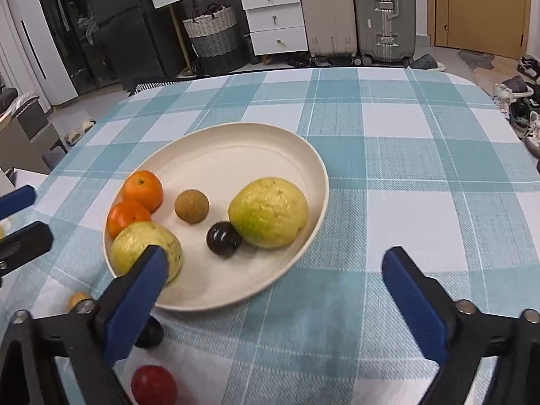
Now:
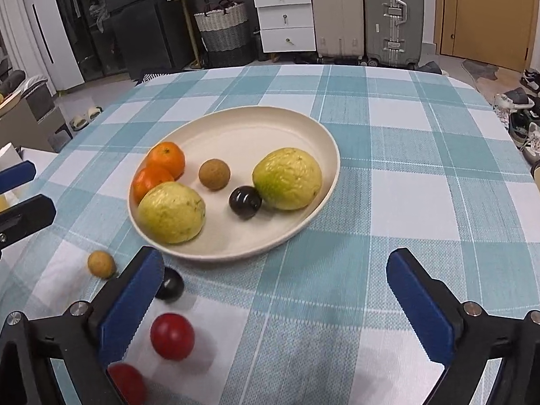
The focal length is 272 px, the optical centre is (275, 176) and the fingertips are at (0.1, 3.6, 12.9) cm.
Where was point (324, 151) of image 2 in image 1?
[311, 173]
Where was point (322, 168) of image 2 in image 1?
[308, 197]
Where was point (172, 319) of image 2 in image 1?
[153, 371]
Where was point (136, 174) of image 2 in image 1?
[110, 210]
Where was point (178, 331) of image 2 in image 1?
[159, 383]
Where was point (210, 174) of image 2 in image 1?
[186, 208]
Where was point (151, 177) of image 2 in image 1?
[125, 214]
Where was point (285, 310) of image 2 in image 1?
[271, 360]
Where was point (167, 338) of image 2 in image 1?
[148, 390]
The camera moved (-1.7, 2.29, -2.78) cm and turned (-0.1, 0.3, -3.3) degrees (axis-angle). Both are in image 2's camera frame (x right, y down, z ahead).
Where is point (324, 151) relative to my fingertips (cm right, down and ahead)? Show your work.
Match in image 1: (311, 173)
Lens distortion: small
Corrected for the turn = (311, 173) rotated by (0.1, -0.3, 3.3) degrees = (310, 175)
Shift in y = 175 - 151 = 24 px
Pixels from centre = 175 - 176 = -1 px
Depth = (focal length × move down - pixels from centre × move ahead) / shift = (272 × 2.29 - (-1) × (-2.78)) / 24 = (622.88 - 2.78) / 24 = 620.1 / 24 = 25.8 cm
Right of the camera = (x - centre x) × depth / focal length = (324 - 275) × 25.8 / 272 = 4.6 cm
Down from the camera = (y - centre y) × depth / focal length = (151 - 176) × 25.8 / 272 = -2.4 cm
Offset = (right, down, depth) - fingertips = (4.6, -2.4, 25.8) - (0.1, 3.6, 12.9) = (4.5, -6.0, 12.9) cm
Between the fingers? no
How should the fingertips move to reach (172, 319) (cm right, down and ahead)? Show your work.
Match in image 1: (153, 371)
Lens distortion: too large to triangulate
Estimated depth ≈ 14.7 cm
Right of the camera ≈ -6.6 cm
Down from the camera ≈ 9.1 cm
Offset = (right, down, depth) - fingertips = (-6.6, 9.1, 14.7) - (0.1, 3.6, 12.9) = (-6.7, 5.5, 1.8) cm
Between the fingers? no
